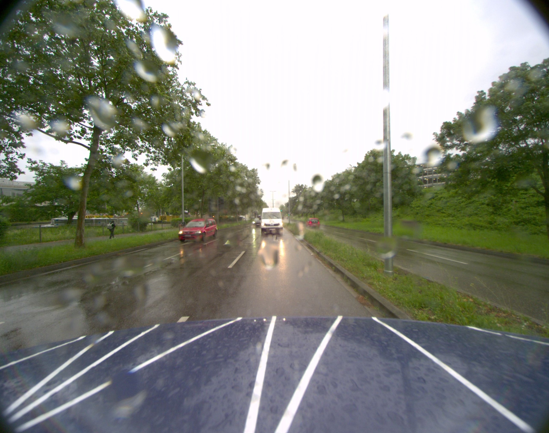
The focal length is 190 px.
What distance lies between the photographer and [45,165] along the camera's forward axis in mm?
23090

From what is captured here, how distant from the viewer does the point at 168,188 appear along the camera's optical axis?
78.5ft

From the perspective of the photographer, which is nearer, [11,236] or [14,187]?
[11,236]

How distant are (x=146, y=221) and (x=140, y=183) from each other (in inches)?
583

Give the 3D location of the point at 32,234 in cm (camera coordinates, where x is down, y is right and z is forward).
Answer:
(141, -1877, 1510)

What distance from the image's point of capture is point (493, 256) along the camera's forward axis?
8.60 metres

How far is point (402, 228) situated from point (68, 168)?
125 feet

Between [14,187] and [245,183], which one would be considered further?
[14,187]

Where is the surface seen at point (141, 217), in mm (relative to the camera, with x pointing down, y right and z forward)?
(134, -17600, 25776)

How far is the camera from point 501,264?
27.9 ft

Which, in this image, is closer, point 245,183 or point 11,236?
point 11,236

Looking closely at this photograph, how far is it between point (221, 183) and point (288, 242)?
50.1ft

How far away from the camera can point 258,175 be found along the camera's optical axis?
49143mm

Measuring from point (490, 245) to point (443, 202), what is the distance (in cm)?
1908

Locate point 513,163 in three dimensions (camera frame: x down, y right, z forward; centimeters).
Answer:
(-236, 1070, 876)

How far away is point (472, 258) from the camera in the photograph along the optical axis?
9.71 m

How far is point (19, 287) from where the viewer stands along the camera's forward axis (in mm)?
5686

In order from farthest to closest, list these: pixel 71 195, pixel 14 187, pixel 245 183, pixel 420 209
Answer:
pixel 14 187 > pixel 245 183 > pixel 420 209 > pixel 71 195

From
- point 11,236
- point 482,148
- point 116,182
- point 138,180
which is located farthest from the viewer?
point 11,236

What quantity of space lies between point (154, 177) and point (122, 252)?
39643 millimetres

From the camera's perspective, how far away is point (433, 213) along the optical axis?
78.6ft

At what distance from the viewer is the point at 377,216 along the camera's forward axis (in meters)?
35.3

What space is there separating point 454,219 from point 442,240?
36.1 ft
